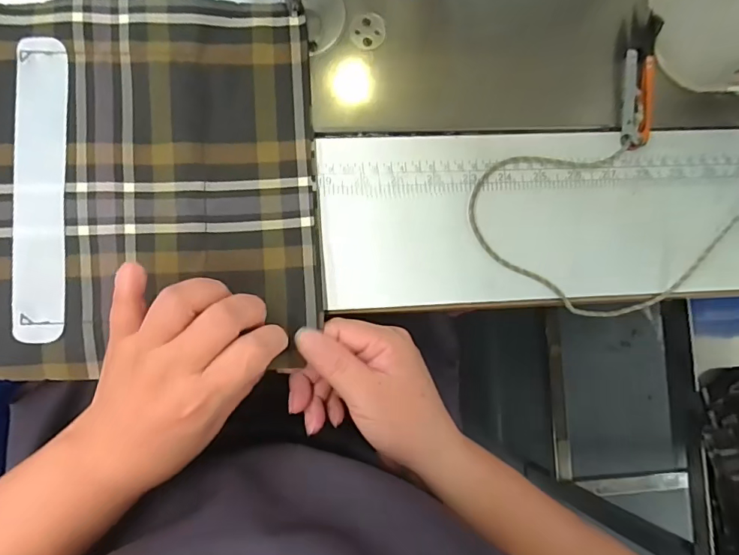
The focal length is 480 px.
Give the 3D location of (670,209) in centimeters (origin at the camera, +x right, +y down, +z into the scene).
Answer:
(21.1, -4.7, 36.0)

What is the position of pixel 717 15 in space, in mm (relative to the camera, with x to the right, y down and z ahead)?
(222, -168, 338)

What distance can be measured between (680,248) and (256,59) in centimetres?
32.2

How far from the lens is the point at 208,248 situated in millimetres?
304

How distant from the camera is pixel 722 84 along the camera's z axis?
37.3 centimetres

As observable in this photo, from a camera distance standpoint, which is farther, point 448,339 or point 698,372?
point 698,372

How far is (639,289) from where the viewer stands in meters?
0.363

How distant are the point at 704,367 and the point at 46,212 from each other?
720 mm

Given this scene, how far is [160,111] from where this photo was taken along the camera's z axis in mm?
307

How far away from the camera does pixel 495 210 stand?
0.344 metres

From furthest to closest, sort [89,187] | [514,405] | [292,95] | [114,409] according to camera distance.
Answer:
[514,405] → [292,95] → [89,187] → [114,409]

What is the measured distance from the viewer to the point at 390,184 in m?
0.333

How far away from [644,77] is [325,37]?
0.753 feet

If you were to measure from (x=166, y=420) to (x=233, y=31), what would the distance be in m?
0.255

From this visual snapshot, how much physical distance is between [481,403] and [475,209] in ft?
2.638

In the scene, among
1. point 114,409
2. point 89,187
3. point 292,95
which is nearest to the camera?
point 114,409

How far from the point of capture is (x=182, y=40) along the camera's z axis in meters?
0.313

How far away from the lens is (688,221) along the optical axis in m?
0.357

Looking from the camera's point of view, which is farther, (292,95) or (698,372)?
(698,372)

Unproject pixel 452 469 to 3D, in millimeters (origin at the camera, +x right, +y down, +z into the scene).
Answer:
(52, 122, 301)

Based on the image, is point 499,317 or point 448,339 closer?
point 448,339

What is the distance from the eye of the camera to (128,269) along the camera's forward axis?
9.72 inches

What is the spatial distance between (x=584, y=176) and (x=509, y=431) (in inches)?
31.57
